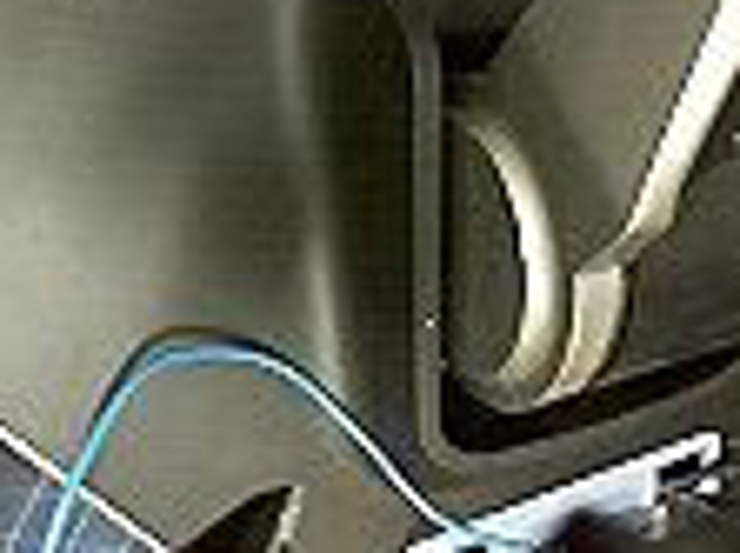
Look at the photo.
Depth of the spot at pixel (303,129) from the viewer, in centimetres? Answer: 22.8 centimetres
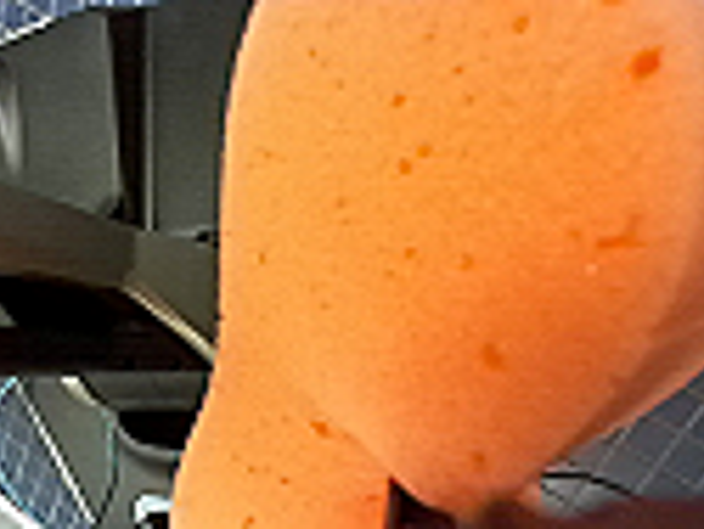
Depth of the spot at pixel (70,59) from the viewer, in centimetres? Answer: 47.6 centimetres
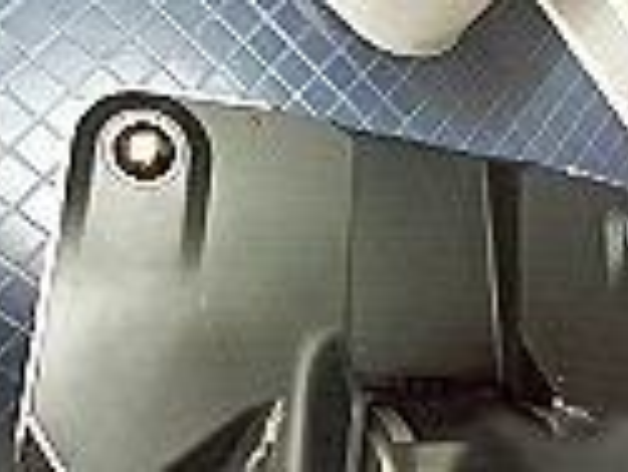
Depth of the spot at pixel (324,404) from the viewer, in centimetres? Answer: 35.4 centimetres
